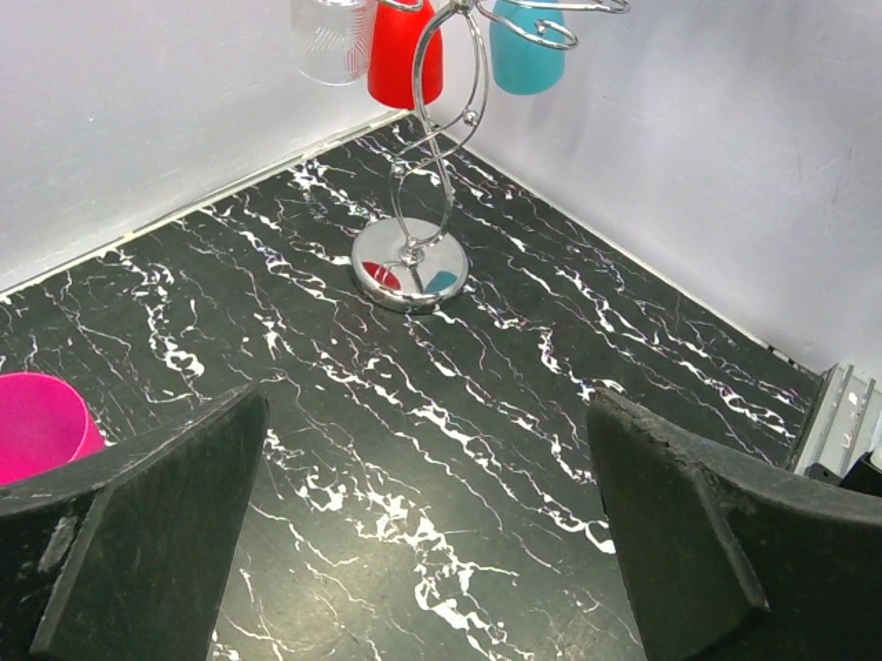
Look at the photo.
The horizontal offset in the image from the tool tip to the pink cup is 25.2 centimeters left.
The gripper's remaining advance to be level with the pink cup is 9.7 centimeters.
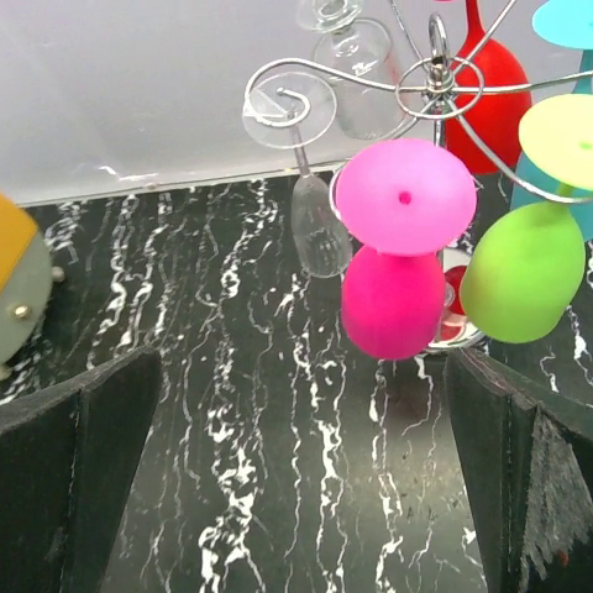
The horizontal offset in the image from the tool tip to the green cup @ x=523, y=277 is 14.1 centimeters right.
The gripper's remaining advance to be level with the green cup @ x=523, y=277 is 13.5 centimeters.
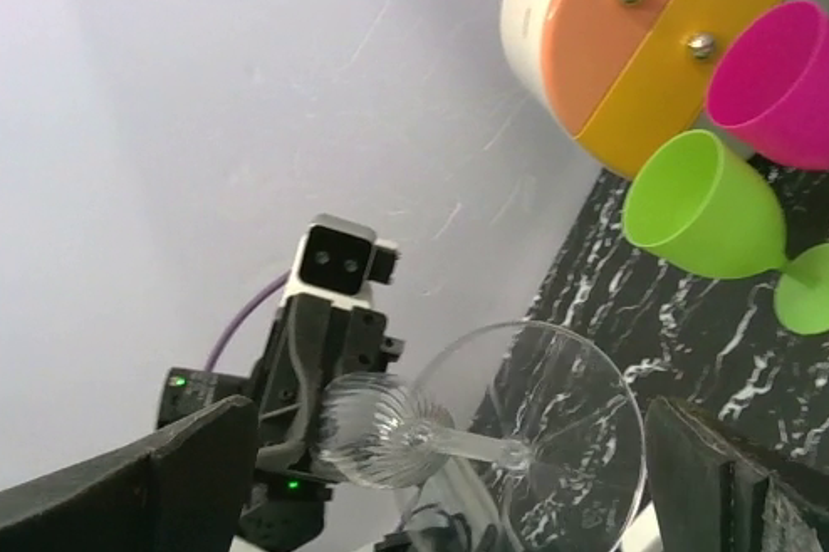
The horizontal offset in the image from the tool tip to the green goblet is 14.1 centimeters right.
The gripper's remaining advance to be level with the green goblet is 22.1 centimeters.
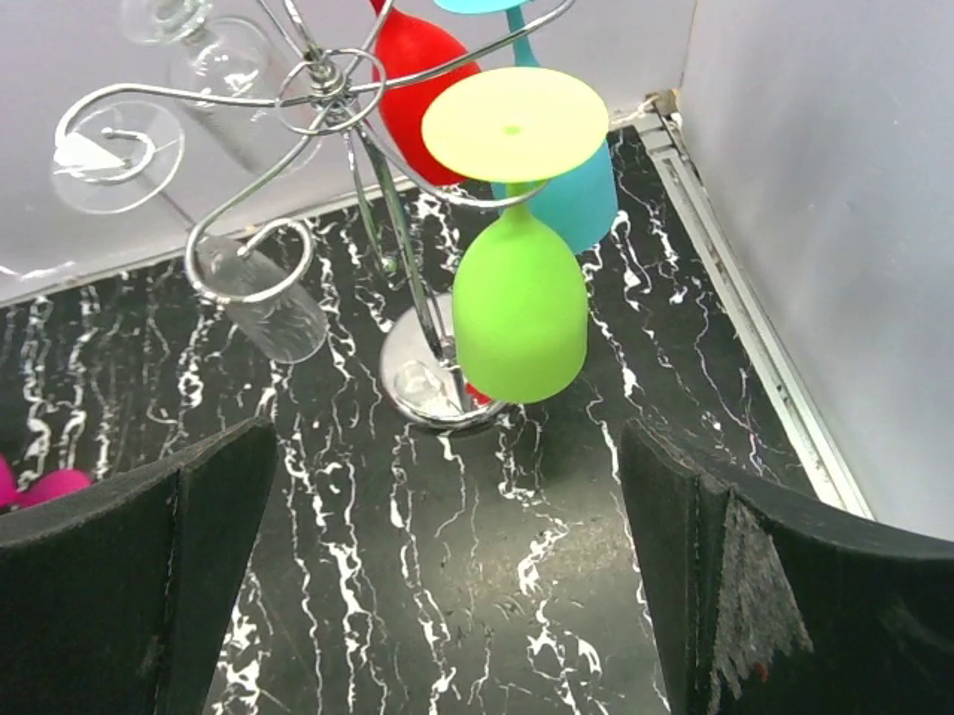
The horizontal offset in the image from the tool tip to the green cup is 3.3 centimeters right.
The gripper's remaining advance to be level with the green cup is 12.8 centimeters.
